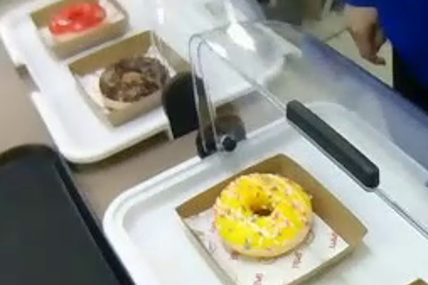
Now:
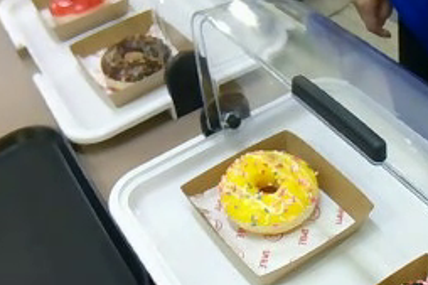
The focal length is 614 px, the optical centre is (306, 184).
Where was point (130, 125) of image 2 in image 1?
[127, 145]
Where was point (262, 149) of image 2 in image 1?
[256, 172]
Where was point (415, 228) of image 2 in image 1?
[407, 253]
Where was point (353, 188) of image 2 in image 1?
[346, 212]
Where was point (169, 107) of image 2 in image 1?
[165, 128]
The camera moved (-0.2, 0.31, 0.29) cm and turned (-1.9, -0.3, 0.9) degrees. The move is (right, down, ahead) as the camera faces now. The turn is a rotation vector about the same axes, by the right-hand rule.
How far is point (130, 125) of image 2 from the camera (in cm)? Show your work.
Match in image 1: (127, 145)
Lens distortion: too large to triangulate
Depth by eye ≈ 73.7 cm
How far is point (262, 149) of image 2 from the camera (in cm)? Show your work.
Match in image 1: (256, 172)
Lens distortion: small
Without the rotation = (256, 172) rotated by (1.9, 0.3, -0.9) degrees = (259, 152)
Disparity in x = 259 - 262 = -3 px, too small to triangulate
Depth by eye ≈ 66.3 cm
